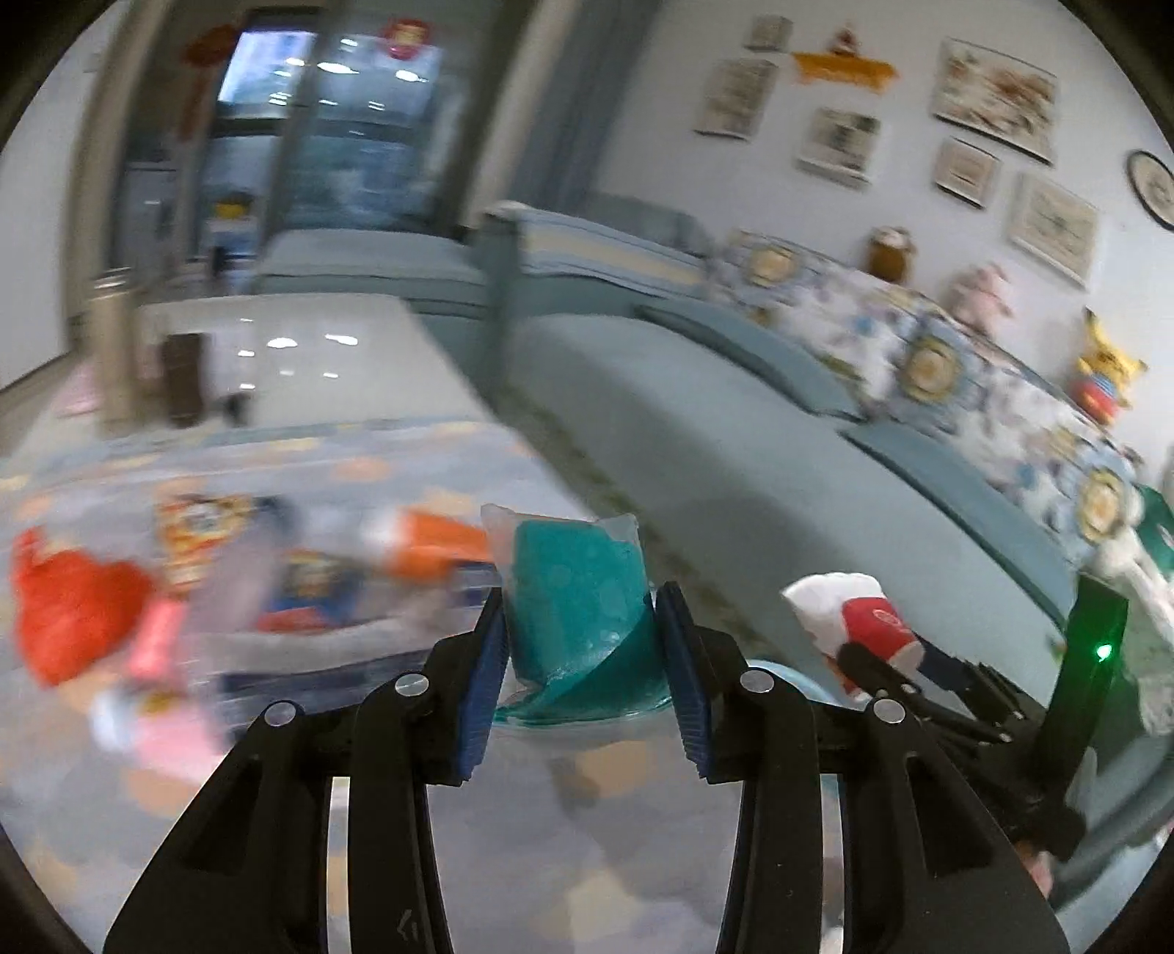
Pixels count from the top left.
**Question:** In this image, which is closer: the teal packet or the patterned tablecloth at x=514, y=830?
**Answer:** The teal packet.

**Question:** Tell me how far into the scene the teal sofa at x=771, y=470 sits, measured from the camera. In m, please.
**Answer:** About 0.64 m.

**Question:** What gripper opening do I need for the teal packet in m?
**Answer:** About 0.04 m.

